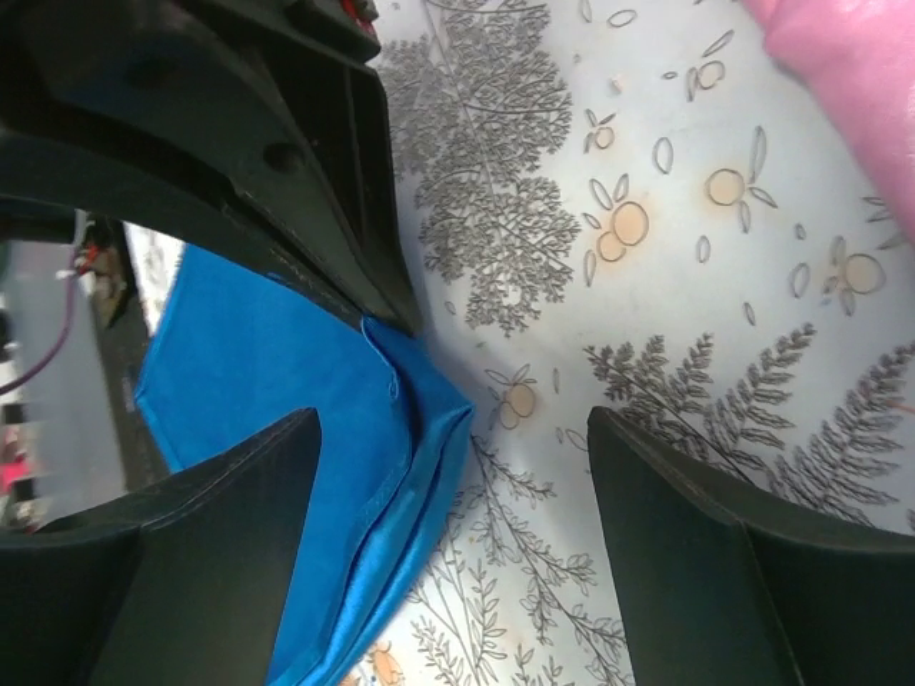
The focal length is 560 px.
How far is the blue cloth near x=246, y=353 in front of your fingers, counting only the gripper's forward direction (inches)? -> 3.9 inches.
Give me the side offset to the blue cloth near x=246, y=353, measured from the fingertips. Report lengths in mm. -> 106 millimetres left.
